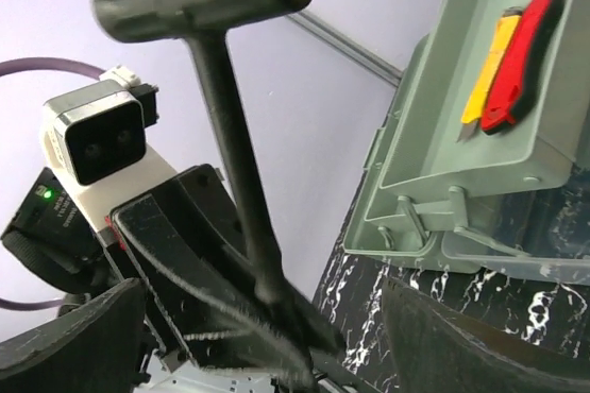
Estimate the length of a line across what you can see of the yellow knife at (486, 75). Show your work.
True size ~ 14.0 cm
Edges: (462, 139), (513, 8)
Apparent size = sqrt((513 - 462)**2 + (139 - 8)**2) = 141 px
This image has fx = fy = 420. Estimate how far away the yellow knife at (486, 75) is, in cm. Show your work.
Distance from the camera = focal length * true size / apparent size = 420 * 14.0 / 141 = 41.7 cm
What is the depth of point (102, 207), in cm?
21.9
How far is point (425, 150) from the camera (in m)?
0.446
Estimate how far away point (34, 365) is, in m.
0.075
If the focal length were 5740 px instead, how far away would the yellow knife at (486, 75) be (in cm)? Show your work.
Distance from the camera = focal length * true size / apparent size = 5740 * 14.0 / 141 = 569.9 cm
